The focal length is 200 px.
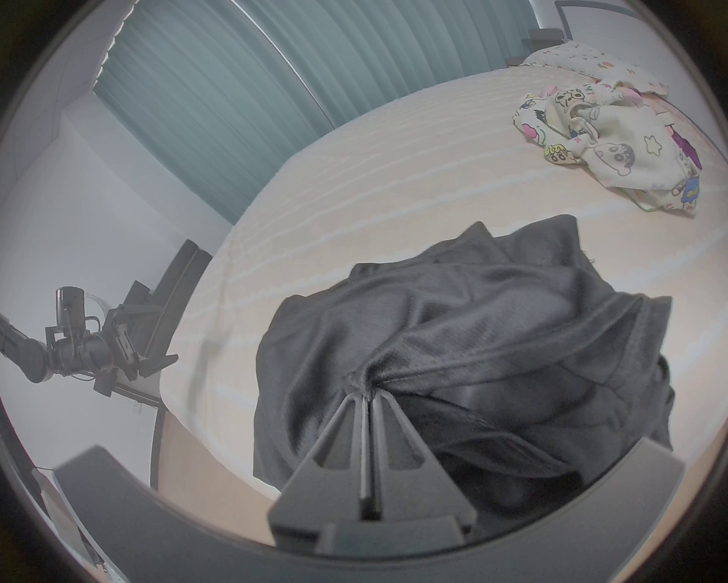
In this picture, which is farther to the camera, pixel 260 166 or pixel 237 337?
pixel 260 166

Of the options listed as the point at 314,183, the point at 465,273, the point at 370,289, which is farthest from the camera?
the point at 314,183

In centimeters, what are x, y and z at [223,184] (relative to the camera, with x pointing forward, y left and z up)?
(156.2, 141.3, 108.3)

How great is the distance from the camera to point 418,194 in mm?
234

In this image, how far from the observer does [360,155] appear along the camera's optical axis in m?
0.42

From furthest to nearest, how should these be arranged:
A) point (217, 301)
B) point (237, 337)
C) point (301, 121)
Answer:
point (301, 121), point (217, 301), point (237, 337)

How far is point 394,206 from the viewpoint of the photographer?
24.4 centimetres

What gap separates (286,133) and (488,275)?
5.854ft

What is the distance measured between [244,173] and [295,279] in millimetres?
1939

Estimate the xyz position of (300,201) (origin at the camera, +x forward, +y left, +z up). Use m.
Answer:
(0.431, 0.151, 0.214)

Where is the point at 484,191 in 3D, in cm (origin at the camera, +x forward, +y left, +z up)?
(18.4, -13.4, 11.2)

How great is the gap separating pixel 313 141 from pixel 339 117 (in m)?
0.28

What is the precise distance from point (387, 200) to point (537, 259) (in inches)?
7.96

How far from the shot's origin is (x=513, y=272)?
10.6 centimetres

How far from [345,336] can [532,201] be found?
0.714 ft

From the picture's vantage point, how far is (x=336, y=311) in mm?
143

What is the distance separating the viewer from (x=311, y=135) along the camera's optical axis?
48.57 inches

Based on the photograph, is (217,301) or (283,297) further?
(217,301)

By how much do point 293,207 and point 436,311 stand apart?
0.44 metres

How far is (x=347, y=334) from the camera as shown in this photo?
0.433 ft

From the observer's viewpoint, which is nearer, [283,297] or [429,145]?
[283,297]

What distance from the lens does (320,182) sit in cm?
44.1

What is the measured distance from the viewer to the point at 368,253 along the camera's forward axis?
0.22 metres
